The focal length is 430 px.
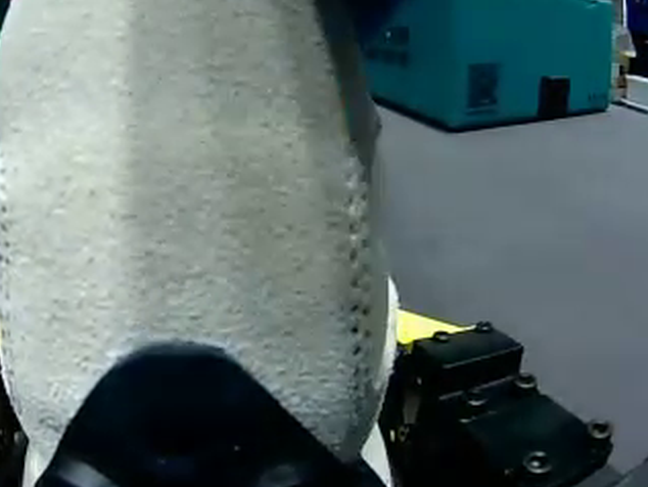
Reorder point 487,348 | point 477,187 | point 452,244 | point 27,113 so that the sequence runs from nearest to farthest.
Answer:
1. point 27,113
2. point 487,348
3. point 452,244
4. point 477,187

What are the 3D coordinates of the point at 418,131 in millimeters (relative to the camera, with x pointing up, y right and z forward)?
(99, 91, 393)

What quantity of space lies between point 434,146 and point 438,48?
0.10 m

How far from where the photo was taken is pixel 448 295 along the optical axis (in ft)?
0.58

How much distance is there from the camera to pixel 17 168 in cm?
4.7

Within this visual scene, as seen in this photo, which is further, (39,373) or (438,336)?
(438,336)

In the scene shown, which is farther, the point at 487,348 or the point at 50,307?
the point at 487,348

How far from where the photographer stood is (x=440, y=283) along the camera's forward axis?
187 mm

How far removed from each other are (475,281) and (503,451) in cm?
13.7

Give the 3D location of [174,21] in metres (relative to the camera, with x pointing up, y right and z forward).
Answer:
(0.028, -0.018, 0.047)

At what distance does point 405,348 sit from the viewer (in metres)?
0.09

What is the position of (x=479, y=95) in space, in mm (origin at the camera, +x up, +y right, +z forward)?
(130, 155, 381)

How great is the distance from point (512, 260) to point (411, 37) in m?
0.30

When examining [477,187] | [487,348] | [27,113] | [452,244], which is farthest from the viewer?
[477,187]

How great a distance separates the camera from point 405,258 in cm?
20.4

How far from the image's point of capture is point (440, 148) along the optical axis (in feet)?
1.16

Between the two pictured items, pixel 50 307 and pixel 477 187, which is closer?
pixel 50 307

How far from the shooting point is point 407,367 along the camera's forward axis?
0.295ft

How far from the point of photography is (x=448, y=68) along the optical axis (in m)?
0.37

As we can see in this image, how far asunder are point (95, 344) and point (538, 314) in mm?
166

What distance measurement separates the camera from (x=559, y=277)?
0.18 m

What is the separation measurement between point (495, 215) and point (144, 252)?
23.1 centimetres

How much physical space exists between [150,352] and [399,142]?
13.54 inches
